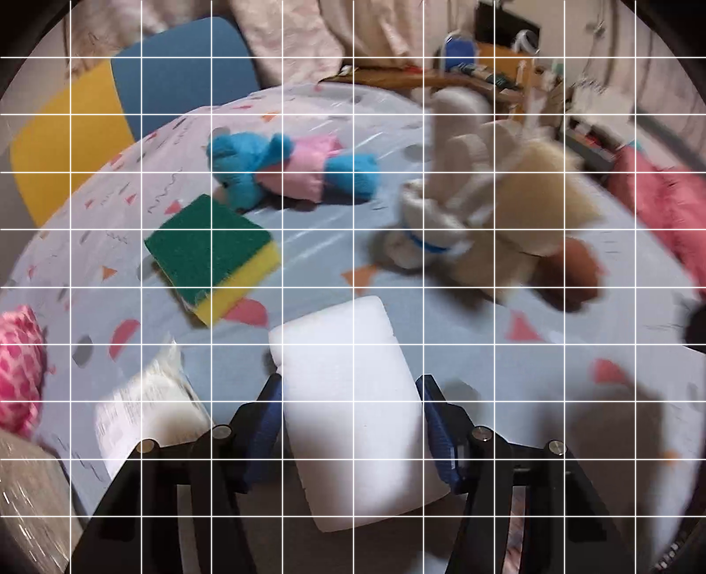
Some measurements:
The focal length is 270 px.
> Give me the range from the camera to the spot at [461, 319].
15.0 centimetres
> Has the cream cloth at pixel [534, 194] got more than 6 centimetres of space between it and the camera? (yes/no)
yes
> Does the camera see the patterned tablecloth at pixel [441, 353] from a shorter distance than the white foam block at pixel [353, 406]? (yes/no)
no
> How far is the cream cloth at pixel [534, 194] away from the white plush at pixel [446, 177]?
4.6 centimetres
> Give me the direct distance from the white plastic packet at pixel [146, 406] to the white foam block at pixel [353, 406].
10.8 centimetres
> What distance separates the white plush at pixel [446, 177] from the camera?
11.9 centimetres
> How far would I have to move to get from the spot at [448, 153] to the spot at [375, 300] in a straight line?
8.3 centimetres
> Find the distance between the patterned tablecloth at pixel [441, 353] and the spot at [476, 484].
8.9 centimetres
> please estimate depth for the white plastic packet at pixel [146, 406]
10.4 centimetres
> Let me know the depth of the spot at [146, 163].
29.1 centimetres
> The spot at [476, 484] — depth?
5.4 centimetres
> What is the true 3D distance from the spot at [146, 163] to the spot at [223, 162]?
27.4 centimetres
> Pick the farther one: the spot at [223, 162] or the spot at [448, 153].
the spot at [223, 162]
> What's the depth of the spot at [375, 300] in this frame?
13.1 centimetres
